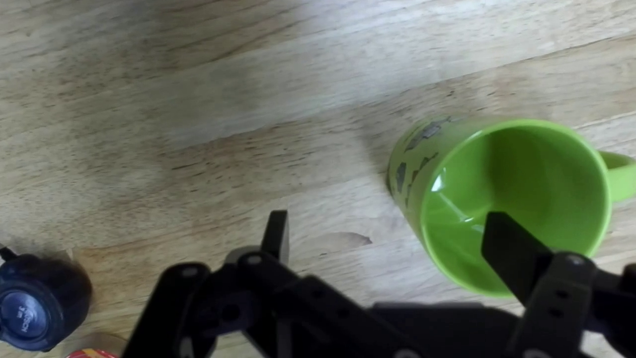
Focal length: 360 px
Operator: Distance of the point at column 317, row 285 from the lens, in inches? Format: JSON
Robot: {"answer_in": 3.8}
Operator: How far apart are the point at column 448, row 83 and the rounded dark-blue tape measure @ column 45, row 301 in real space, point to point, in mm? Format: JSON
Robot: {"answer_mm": 311}
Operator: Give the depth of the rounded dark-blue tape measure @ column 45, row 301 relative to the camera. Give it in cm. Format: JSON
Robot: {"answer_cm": 24.9}
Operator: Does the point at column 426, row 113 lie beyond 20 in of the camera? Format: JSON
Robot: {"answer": false}
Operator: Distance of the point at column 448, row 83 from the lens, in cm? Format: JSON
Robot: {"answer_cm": 24.4}
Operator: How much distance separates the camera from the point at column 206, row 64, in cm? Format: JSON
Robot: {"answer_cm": 24.5}
